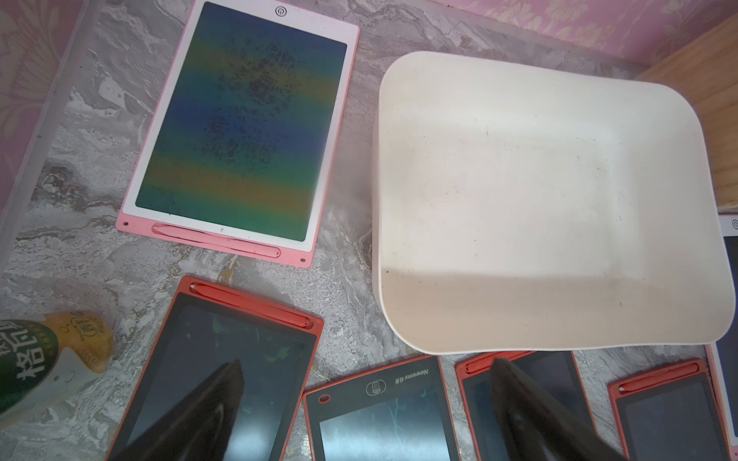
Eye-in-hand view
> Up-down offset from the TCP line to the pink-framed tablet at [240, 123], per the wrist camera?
up 2 inches
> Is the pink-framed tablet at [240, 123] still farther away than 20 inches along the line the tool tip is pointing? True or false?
false
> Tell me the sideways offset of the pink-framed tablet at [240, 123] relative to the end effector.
left 5 inches
